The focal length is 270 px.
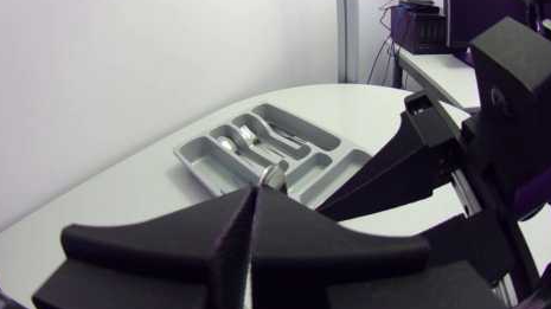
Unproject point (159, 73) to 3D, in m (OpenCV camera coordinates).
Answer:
(-0.312, -0.210, 0.649)

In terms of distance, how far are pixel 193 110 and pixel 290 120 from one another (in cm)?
31.4

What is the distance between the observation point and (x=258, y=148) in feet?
1.974

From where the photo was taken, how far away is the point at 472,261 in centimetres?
7.5

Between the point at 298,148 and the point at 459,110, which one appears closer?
the point at 298,148

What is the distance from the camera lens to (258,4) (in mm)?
774

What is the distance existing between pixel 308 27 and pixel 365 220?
32.23 inches

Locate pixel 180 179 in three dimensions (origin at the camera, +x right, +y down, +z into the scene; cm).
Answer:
(-21.1, 5.9, 57.7)

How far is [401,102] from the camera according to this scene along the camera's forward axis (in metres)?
0.742

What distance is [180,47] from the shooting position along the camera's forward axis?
659 mm

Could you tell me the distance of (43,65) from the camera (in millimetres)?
409

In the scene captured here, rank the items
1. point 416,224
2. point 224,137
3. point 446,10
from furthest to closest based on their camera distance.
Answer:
point 446,10
point 224,137
point 416,224

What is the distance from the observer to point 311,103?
2.594 ft

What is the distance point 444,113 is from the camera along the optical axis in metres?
0.137

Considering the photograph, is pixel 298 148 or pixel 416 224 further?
pixel 298 148

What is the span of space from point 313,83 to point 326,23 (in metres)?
0.274

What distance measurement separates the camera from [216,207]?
8.1 centimetres

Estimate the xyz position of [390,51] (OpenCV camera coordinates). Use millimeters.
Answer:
(610, -523, 1241)

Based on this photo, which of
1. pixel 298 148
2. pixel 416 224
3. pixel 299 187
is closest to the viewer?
pixel 416 224

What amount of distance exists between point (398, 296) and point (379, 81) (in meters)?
1.508

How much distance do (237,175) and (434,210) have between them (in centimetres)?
40.0

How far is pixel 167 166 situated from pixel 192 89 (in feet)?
0.841

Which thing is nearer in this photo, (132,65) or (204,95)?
(132,65)
